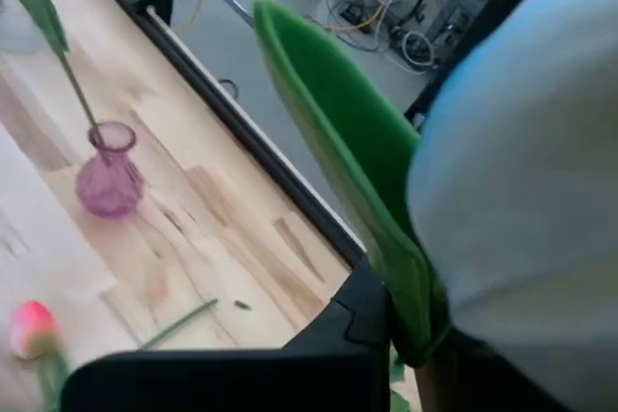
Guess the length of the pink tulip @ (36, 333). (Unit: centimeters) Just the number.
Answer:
4.4
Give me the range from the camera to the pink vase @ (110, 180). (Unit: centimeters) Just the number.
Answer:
37.5
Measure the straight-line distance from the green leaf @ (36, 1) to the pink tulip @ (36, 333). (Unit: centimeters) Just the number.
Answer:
24.5
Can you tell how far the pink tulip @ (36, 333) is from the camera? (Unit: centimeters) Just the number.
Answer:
31.0
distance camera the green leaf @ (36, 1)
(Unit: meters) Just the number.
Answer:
0.250
